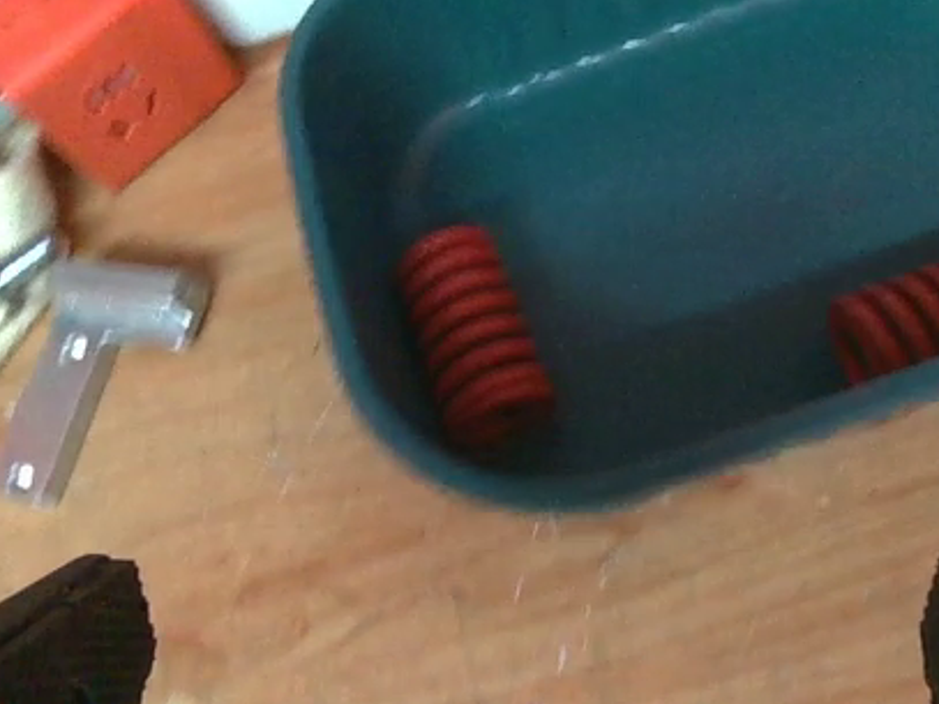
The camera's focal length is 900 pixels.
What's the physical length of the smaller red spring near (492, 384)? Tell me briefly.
About 0.058 m.
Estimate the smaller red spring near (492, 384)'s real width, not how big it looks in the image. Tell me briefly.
0.027 m, roughly.
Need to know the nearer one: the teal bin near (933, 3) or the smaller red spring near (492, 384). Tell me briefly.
Closer: the smaller red spring
